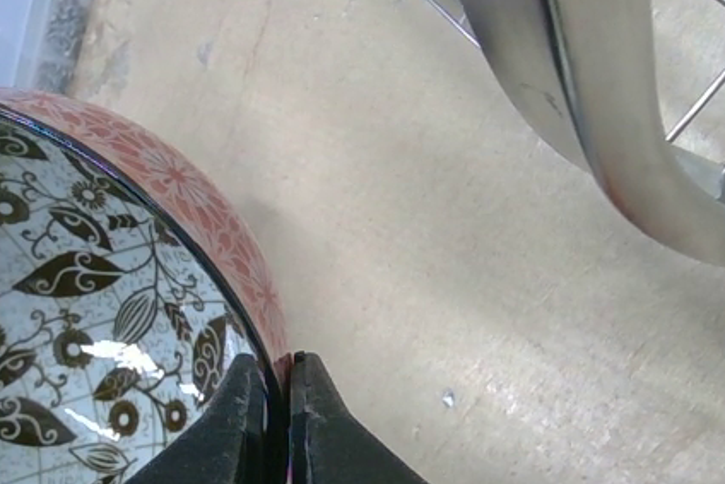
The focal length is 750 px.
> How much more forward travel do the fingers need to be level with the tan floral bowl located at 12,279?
1.4 in
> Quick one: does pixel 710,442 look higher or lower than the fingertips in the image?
lower
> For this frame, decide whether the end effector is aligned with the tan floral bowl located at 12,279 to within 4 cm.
no
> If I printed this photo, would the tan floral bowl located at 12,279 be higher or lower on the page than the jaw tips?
higher
